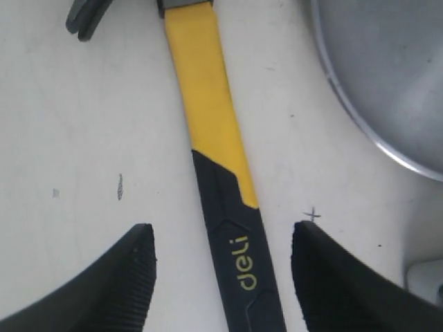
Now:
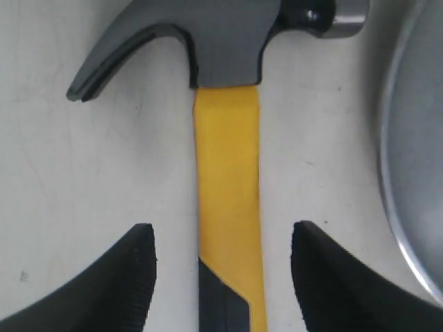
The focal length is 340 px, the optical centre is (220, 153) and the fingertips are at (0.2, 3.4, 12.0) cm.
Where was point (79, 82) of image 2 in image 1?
[75, 11]
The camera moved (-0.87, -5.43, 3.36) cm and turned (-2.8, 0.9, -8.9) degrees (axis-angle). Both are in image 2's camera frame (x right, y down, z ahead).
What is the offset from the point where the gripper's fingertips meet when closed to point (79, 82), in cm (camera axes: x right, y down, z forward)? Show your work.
Match in image 1: (75, 11)
Lens distortion: small
Corrected for the turn = (75, 11) rotated by (2.8, -0.9, 8.9) degrees = (91, -32)
Shift in y = -32 - 82 = -114 px
Pixels from centre = -32 - 153 = -185 px
Depth = (focal length * move down - pixels from centre * move ahead) / shift = (340 * (-5.43) - (-185) * 3.36) / (-114) = (-1846.2 - (-621.6)) / (-114) = -1224.6 / (-114) = 10.7 cm
Right of the camera = (x - centre x) * depth / focal length = (79 - 220) * 10.7 / 340 = -4.4 cm
Down from the camera = (y - centre y) * depth / focal length = (82 - 153) * 10.7 / 340 = -2.2 cm
From the fingertips = (right, down, depth) - fingertips = (-4.4, -2.2, 10.7) - (0.2, 3.4, 12.0) = (-4.6, -5.6, -1.3) cm
Is that point where the fingertips would close? no
